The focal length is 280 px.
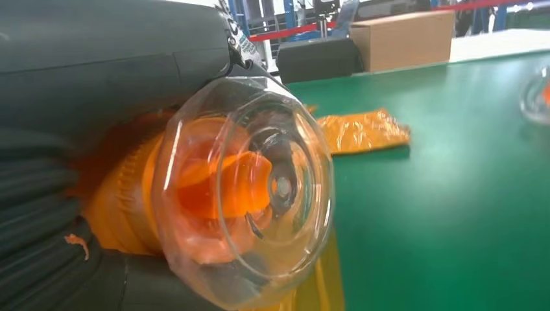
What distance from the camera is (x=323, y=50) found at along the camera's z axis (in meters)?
0.739

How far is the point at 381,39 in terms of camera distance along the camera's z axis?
71.2 cm

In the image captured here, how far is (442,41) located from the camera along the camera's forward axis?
71.5cm

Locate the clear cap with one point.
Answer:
(246, 194)
